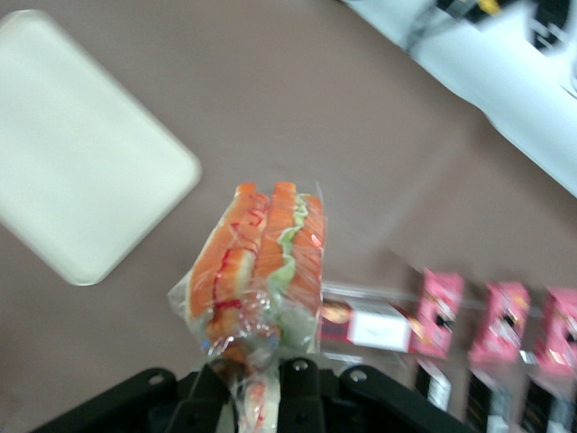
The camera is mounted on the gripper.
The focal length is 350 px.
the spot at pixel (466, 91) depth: 566 millimetres
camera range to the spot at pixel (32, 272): 530 millimetres
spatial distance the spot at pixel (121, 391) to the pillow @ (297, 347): not visible
